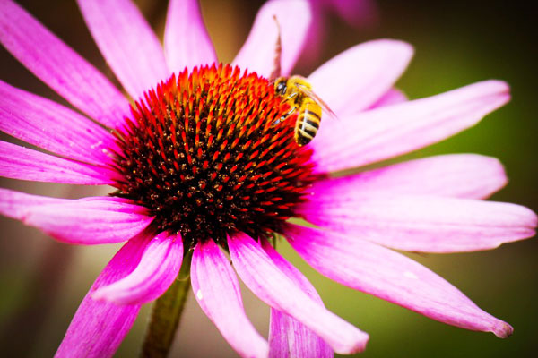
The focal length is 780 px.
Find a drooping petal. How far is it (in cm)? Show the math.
Location: (390, 278)
Opposite edges: (286, 232), (512, 330)
Span in the image = sqrt((512 - 286)^2 + (330 - 232)^2) = 246 px
True span ≈ 3.8 cm
Distance from the camera = focal length * true span / span in the image = 780 * 3.8 / 246 = 12.0 cm
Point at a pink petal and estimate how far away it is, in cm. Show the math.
Location: (422, 220)
Opposite edges: (302, 211), (533, 227)
Span in the image = sqrt((533 - 302)^2 + (227 - 211)^2) = 232 px
True span ≈ 3.9 cm
Distance from the camera = focal length * true span / span in the image = 780 * 3.9 / 232 = 13.1 cm
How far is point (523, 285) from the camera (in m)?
0.181
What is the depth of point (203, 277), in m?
0.114
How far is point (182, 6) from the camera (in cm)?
15.4
